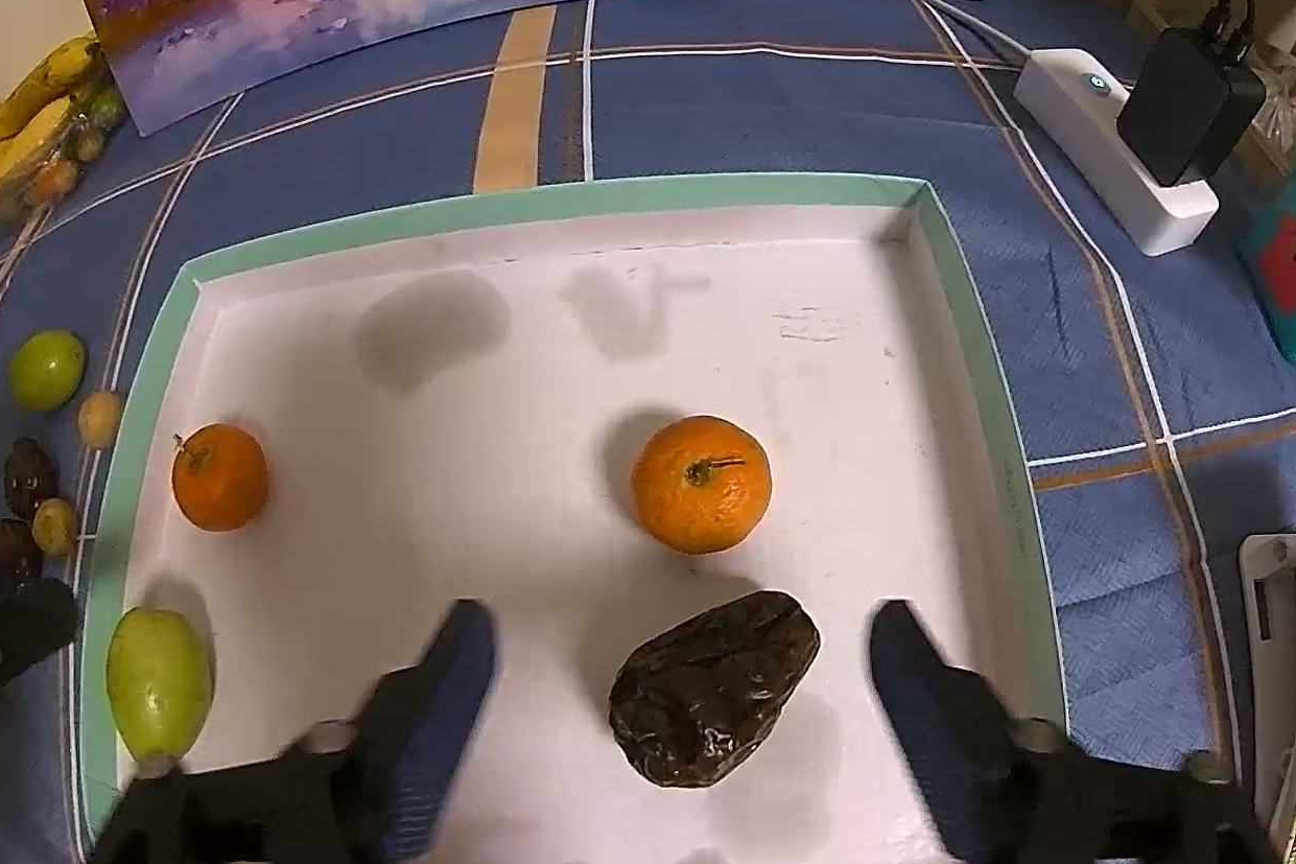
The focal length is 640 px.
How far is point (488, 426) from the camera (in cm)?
19.4
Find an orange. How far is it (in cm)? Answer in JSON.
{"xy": [700, 476], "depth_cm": 15.5}
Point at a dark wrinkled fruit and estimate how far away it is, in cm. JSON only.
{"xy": [700, 694], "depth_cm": 13.4}
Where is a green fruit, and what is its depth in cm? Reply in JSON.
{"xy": [160, 684], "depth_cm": 13.4}
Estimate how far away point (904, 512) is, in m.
0.178
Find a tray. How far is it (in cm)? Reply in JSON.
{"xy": [456, 378], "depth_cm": 20.1}
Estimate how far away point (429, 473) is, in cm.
18.8
